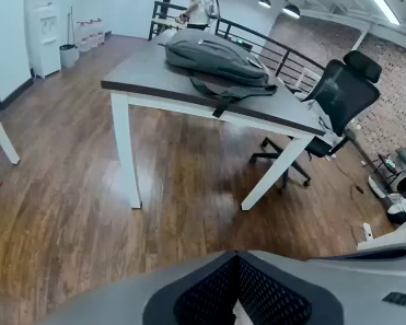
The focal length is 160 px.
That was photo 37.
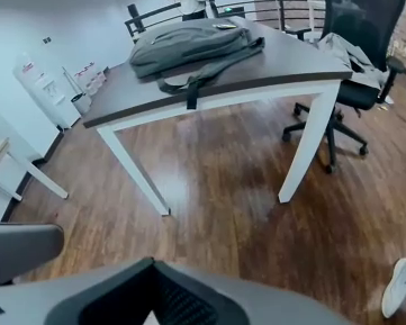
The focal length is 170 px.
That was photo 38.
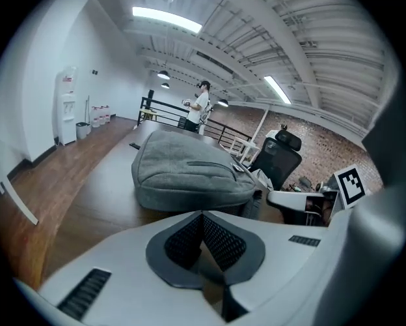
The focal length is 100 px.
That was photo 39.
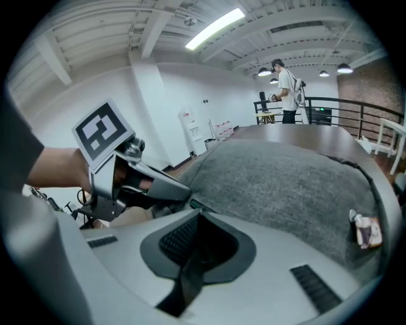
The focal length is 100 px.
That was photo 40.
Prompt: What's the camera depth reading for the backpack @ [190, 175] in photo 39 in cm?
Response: 22.0

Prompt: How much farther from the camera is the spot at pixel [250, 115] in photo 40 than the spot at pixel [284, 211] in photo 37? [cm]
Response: 269.3

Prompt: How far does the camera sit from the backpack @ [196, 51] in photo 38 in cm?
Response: 50.1

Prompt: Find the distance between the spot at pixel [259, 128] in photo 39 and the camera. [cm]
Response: 356.8

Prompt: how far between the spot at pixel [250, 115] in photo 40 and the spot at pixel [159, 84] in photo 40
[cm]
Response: 384.9

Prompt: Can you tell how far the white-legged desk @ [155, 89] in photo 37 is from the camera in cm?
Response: 43.0

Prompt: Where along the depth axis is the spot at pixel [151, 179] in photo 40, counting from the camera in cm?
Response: 11.3

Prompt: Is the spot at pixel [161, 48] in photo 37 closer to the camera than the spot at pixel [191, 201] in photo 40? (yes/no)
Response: no

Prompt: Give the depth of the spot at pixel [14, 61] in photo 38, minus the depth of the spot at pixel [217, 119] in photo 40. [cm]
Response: -175.3

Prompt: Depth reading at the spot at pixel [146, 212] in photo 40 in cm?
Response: 26.4

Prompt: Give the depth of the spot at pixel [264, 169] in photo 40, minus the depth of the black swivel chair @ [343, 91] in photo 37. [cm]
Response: -87.7

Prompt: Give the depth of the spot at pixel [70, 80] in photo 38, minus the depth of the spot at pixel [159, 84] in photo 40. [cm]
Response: 61.6

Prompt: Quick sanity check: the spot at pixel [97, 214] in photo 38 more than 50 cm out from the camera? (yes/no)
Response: yes

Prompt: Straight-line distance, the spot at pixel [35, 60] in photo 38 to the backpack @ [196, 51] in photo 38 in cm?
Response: 289.0

